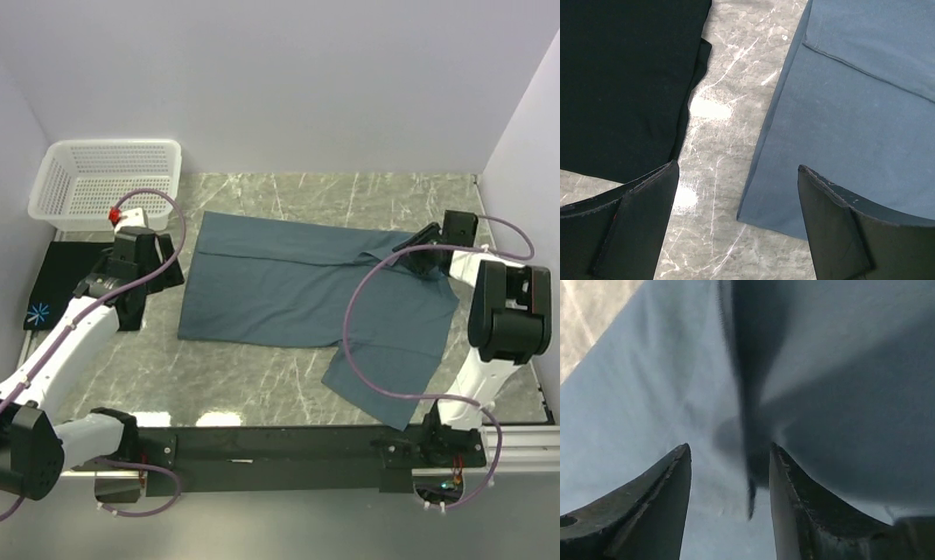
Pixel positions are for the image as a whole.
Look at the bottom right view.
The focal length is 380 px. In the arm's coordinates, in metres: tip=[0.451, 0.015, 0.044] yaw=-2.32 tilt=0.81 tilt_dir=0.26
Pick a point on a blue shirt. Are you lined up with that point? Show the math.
Blue shirt: at (887, 325)
Where the gripper would land, going straight down: (770, 430)
Error right in the picture ≈ 0.042 m
Error up in the picture ≈ 0.054 m
Picture right, in the arm's axes = (cos(yaw), sin(yaw)) = (cos(-2.32), sin(-2.32)) = (-0.681, -0.732)
Picture up, in the arm's axes = (-sin(yaw), cos(yaw)) = (0.732, -0.681)
Move = error right × picture right + error up × picture up = 0.042 × (-0.681, -0.732) + 0.054 × (0.732, -0.681) = (0.011, -0.068) m
Goal = tip + move = (0.451, 0.015) + (0.011, -0.068) = (0.462, -0.053) m
Length of the move = √(0.011² + (-0.068)²) = 0.069 m
Lined up (within 0.02 m)? 0.069 ≥ 0.02, so no
